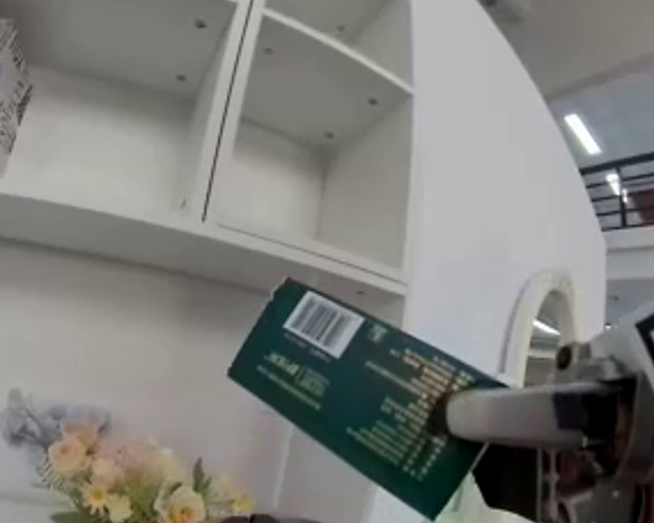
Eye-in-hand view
Give me the range from the camera to the point at (198, 436). (Unit: metres)

0.52

Please give distance of the pack located at (372, 397) from the point at (237, 498). (Unit: metres)

0.21

dist the point at (483, 99) to the point at (198, 436) in metres?

1.35

In terms of depth, which comes first from the camera: the point at (551, 303) or the pack located at (372, 397)?

pack located at (372, 397)

